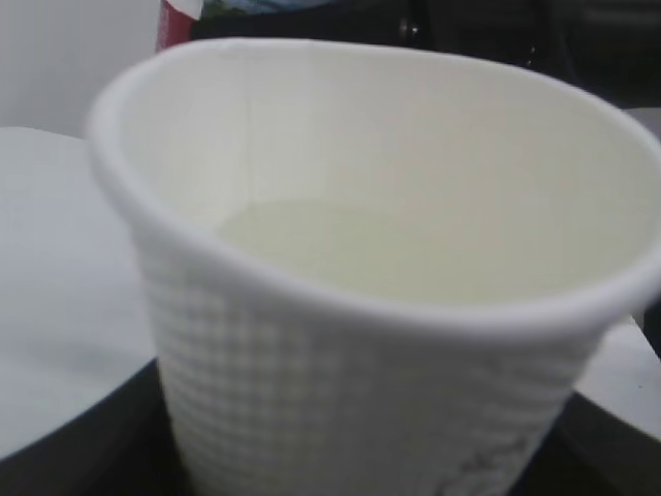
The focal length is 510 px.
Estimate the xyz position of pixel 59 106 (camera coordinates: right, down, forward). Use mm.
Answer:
(-303, -139, 573)

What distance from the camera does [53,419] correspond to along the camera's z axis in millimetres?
231

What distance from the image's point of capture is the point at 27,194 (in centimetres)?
40.5

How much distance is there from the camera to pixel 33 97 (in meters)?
0.543

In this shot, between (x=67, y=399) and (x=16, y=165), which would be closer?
(x=67, y=399)

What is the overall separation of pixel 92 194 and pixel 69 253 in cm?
9.3

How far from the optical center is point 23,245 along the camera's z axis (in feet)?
1.131

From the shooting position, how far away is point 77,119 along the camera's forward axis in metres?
0.595

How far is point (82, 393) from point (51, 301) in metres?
0.079

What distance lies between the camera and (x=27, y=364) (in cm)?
25.5

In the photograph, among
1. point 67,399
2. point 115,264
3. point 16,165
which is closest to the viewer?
point 67,399

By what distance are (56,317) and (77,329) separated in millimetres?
17

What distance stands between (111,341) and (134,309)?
0.099ft

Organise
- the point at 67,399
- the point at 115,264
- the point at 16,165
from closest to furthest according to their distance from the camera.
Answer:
the point at 67,399 → the point at 115,264 → the point at 16,165

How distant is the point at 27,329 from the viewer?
10.85 inches

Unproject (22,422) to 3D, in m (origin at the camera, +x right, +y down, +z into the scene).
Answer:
(-0.136, 0.084, 0.226)

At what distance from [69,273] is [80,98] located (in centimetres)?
33.8

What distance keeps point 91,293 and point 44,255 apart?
0.056 meters

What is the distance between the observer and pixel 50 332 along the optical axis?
0.910 ft

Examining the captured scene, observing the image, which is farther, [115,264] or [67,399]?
[115,264]

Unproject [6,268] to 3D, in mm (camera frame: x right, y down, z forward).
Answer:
(-202, 23, 320)

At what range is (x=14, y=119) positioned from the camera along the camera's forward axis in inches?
20.87
